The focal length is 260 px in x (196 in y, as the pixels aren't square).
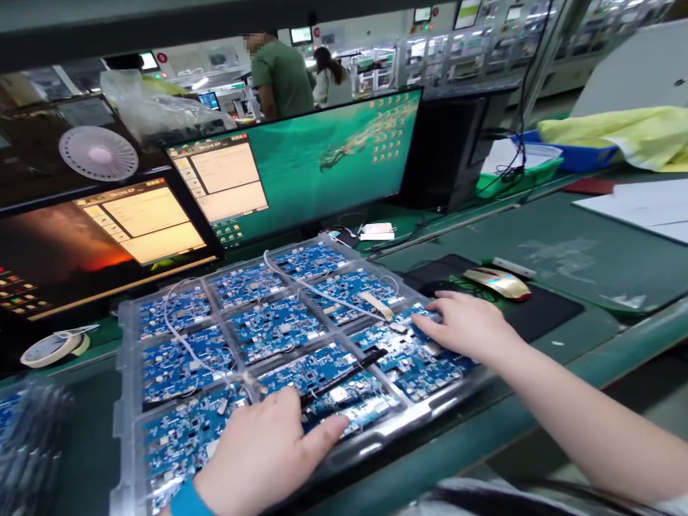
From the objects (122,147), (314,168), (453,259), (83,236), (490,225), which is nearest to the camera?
(122,147)

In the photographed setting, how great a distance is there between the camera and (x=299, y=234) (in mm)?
745

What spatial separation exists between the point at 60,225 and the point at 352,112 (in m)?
0.590

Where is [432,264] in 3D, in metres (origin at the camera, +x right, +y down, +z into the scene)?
(0.200, 0.021, 0.685)

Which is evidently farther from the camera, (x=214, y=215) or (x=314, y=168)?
(x=314, y=168)

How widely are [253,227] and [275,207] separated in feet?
0.268

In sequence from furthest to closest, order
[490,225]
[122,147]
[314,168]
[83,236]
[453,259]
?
[490,225], [453,259], [314,168], [83,236], [122,147]

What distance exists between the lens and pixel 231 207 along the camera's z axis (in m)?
0.514

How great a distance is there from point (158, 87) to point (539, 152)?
1.698 meters

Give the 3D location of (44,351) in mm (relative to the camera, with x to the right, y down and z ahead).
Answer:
(-633, 264, 426)

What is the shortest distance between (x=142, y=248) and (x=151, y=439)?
413 millimetres

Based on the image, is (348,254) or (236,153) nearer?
(236,153)

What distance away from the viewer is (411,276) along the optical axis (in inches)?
25.18

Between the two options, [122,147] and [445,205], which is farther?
[445,205]

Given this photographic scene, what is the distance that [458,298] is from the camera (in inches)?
14.93

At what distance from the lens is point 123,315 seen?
0.407 m

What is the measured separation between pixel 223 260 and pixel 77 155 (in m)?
0.368

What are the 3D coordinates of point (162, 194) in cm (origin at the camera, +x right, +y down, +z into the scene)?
(-31.7, -15.1, 40.9)

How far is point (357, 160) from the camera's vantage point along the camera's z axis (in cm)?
62.2

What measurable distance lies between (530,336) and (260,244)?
595 mm

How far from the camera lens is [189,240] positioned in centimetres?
50.8

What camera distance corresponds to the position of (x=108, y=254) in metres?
0.423

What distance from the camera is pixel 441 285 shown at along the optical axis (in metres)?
0.596
